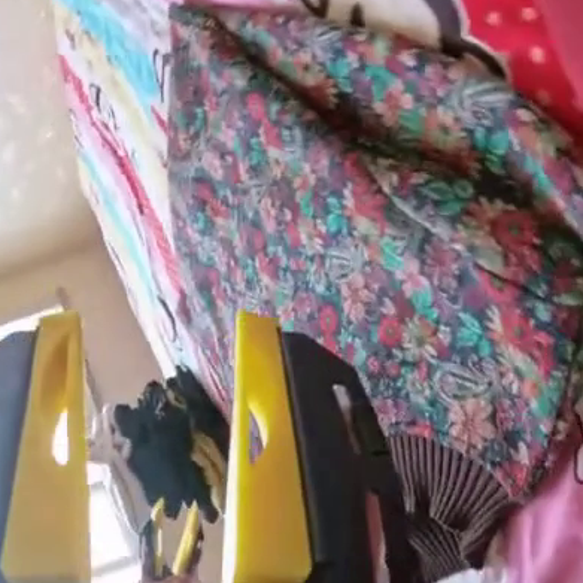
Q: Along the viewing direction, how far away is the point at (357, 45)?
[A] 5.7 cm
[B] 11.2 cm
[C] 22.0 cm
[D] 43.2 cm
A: C
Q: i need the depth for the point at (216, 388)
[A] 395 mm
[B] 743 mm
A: B
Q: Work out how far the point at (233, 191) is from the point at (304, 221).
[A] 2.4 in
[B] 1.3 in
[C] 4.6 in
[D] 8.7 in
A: C
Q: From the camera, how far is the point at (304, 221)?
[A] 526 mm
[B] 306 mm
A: B
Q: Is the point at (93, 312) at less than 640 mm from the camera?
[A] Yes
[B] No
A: B
